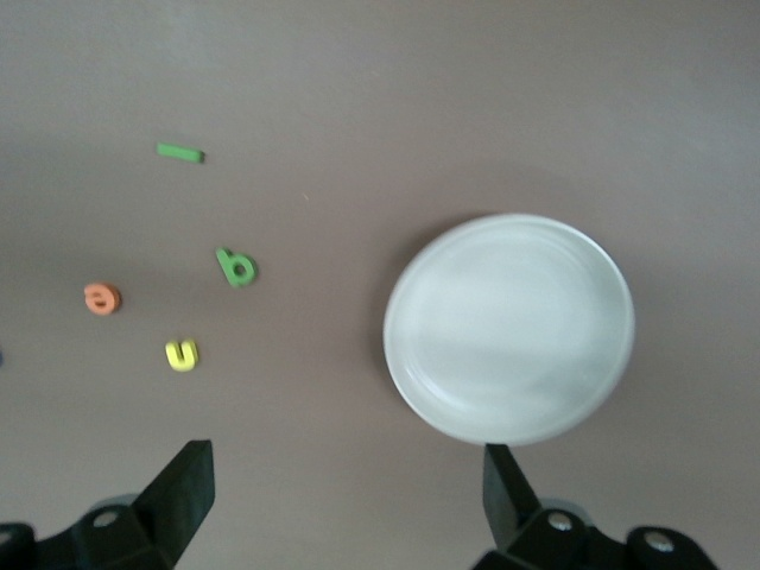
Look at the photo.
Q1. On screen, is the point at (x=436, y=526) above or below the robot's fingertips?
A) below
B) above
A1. A

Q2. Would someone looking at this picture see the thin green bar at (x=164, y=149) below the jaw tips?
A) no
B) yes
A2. A

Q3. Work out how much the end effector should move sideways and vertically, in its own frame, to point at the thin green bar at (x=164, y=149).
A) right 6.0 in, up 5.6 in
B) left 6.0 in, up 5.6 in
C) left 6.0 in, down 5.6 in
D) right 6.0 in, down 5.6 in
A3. B

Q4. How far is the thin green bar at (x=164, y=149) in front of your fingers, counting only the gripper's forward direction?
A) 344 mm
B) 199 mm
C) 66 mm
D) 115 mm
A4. B

